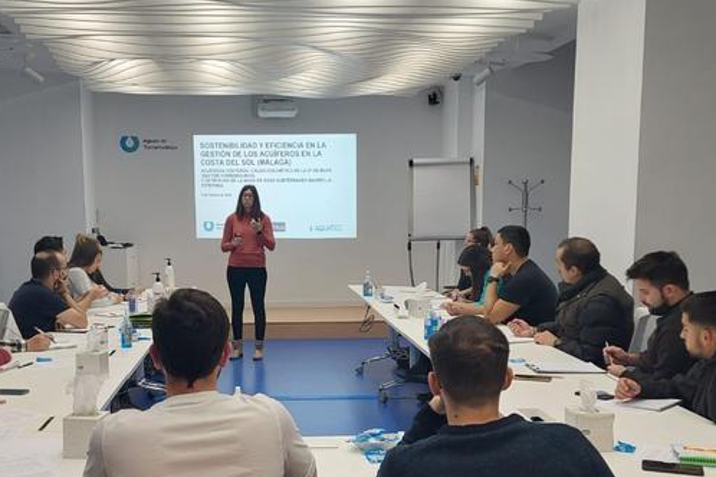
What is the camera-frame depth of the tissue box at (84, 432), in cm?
271.1
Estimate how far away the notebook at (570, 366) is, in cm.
411.7
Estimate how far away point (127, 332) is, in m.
4.977
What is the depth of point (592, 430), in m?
2.750
